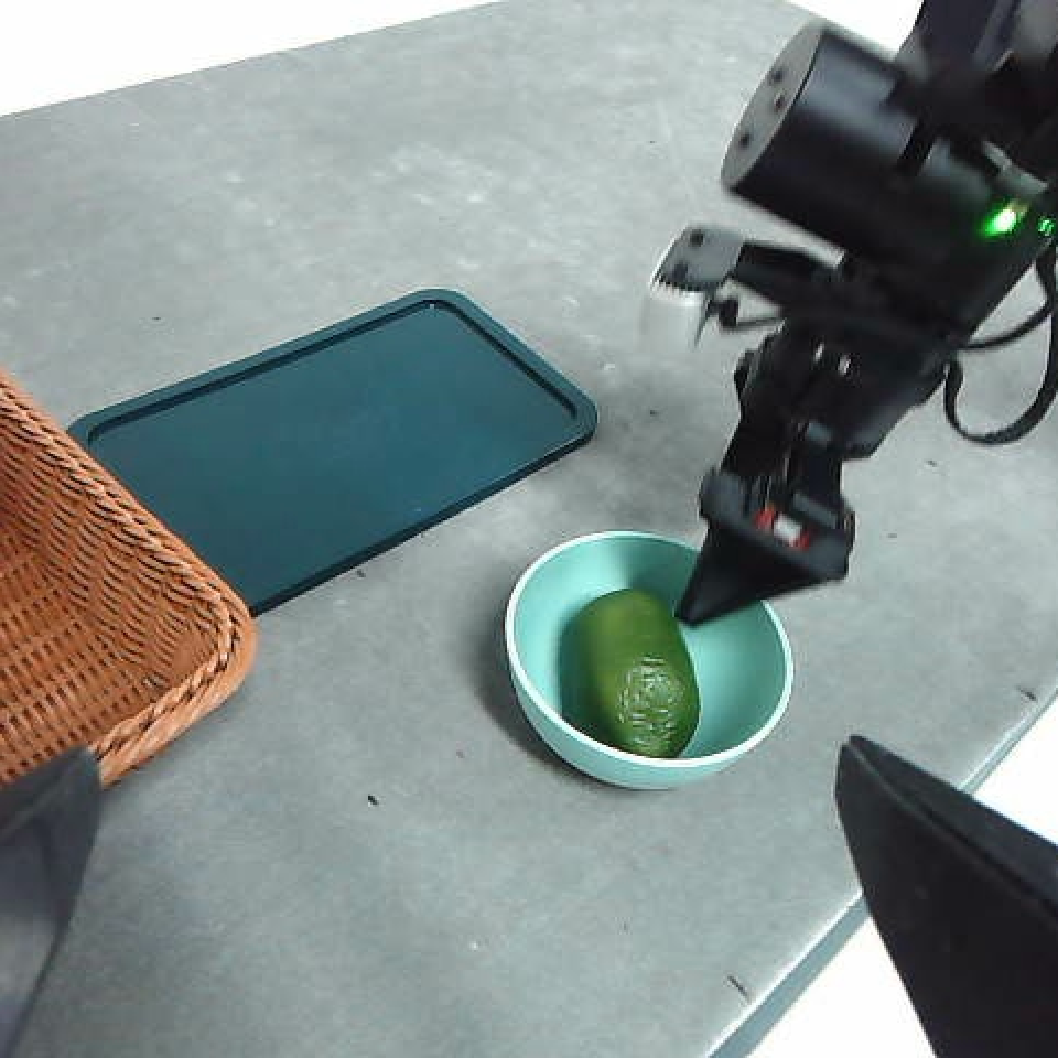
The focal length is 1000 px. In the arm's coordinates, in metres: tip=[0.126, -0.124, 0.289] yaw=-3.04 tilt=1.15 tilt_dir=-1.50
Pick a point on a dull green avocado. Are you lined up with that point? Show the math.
Dull green avocado: at (629, 682)
Spot straight below the gripper: below the image
Offset right in the image ≈ 0.080 m
Offset up in the image ≈ 0.188 m
Image right, in the arm's axes = (cos(yaw), sin(yaw)) = (cos(-3.04), sin(-3.04)) = (-0.995, -0.101)
Image up, in the arm's axes = (-sin(yaw), cos(yaw)) = (0.101, -0.995)
Move = offset right × image right + offset up × image up = 0.080 × (-0.995, -0.101) + 0.188 × (0.101, -0.995) = (-0.061, -0.195) m
Goal = tip + move = (0.126, -0.124) + (-0.061, -0.195) = (0.065, -0.319) m
Distance to move = √((-0.061)² + (-0.195)²) = 0.204 m
Lined up (within 0.02 m)? 0.204 ≥ 0.02, so no
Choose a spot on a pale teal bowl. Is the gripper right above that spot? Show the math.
Pale teal bowl: at (743, 662)
Spot straight below the gripper: below the image
Offset right in the image ≈ 0.136 m
Offset up in the image ≈ 0.208 m
Image right, in the arm's axes = (cos(yaw), sin(yaw)) = (cos(-3.04), sin(-3.04)) = (-0.995, -0.101)
Image up, in the arm's axes = (-sin(yaw), cos(yaw)) = (0.101, -0.995)
Move = offset right × image right + offset up × image up = 0.136 × (-0.995, -0.101) + 0.208 × (0.101, -0.995) = (-0.114, -0.221) m
Goal = tip + move = (0.126, -0.124) + (-0.114, -0.221) = (0.012, -0.345) m
Distance to move = √((-0.114)² + (-0.221)²) = 0.249 m
Lined up (within 0.02 m)? 0.249 ≥ 0.02, so no
